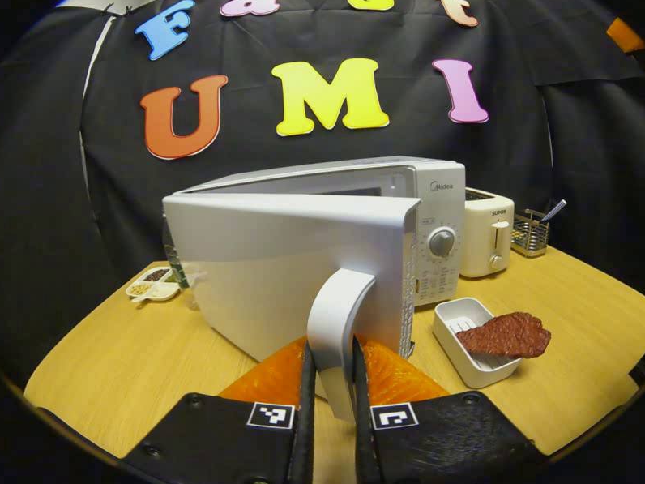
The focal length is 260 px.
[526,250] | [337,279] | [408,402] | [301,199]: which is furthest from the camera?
[526,250]

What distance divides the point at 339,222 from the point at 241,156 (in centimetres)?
65.8

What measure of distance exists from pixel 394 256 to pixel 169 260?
413 millimetres

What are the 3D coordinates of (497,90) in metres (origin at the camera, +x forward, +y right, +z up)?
(0.603, 0.612, 0.599)

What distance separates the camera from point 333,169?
0.960 ft

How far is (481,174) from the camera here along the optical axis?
0.708 metres

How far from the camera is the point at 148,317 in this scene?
396 mm

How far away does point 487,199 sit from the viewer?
1.265 feet

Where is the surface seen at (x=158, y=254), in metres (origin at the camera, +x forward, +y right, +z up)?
(0.717, -0.530, -0.055)

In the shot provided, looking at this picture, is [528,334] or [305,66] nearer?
[528,334]

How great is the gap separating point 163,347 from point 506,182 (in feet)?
3.444

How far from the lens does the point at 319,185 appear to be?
29.5cm

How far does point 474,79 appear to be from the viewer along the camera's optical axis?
595 mm

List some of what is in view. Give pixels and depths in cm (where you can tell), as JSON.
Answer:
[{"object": "small white dish", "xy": [448, 330], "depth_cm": 26.3}, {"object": "wire basket", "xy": [531, 231]}, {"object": "white toaster", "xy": [487, 231], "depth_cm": 37.4}, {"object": "white microwave", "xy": [426, 199]}, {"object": "small condiment dish", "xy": [151, 286], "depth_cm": 48.9}]

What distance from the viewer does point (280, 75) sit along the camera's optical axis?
0.613 meters

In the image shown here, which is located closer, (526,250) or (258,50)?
(526,250)

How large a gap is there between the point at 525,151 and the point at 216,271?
100.0 cm

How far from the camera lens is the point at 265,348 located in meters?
0.236
